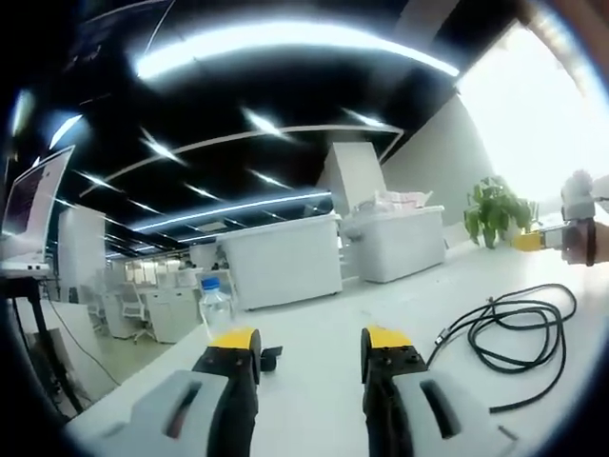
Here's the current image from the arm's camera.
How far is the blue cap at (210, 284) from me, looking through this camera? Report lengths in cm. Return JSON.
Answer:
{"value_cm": 30.9}
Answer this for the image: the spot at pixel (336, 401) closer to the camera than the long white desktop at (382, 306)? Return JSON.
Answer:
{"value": true}
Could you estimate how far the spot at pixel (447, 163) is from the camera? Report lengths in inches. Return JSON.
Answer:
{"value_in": 92.2}
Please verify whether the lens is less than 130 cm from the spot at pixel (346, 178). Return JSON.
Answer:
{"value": false}
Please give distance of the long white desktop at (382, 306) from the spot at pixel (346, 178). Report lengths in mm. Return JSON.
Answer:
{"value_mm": 2714}
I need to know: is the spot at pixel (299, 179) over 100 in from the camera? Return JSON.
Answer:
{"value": true}
